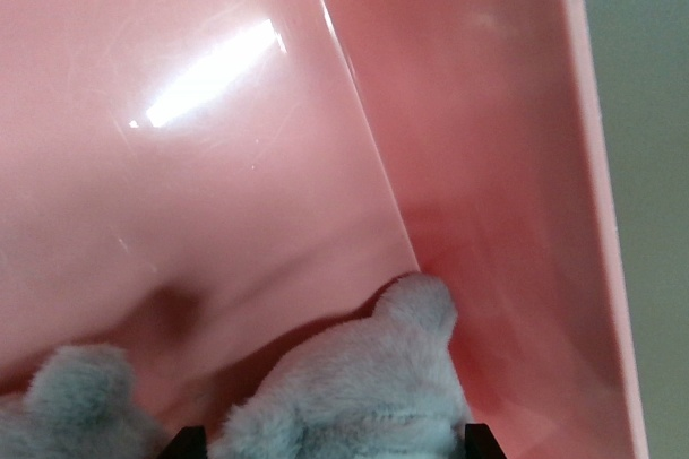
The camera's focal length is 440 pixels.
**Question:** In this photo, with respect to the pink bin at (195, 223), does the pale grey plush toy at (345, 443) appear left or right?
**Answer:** right

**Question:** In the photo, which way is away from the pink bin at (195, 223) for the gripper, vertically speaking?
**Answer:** down

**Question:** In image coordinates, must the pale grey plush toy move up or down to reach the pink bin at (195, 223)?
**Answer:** up

